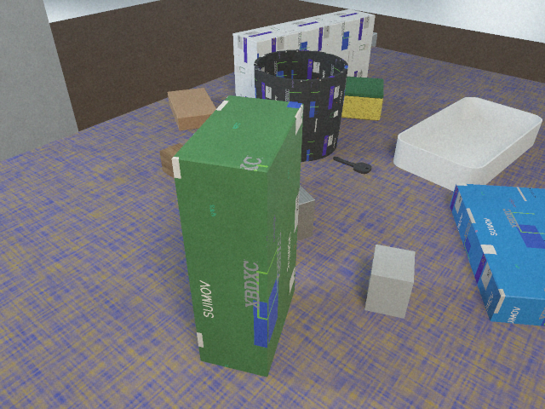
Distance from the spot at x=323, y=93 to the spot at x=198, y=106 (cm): 21.1
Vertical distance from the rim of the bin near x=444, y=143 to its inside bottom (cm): 3.2
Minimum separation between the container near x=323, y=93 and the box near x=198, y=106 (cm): 6.5
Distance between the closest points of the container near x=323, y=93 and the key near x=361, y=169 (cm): 0.9
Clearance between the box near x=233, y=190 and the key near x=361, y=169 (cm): 20.7
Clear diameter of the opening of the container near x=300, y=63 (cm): 10.4
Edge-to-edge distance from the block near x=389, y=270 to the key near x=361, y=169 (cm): 17.5
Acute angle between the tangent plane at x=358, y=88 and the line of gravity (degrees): 90
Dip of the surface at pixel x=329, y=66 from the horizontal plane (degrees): 89
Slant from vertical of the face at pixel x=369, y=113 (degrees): 0
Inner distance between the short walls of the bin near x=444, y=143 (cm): 18.9
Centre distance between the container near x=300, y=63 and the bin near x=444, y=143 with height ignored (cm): 21.7
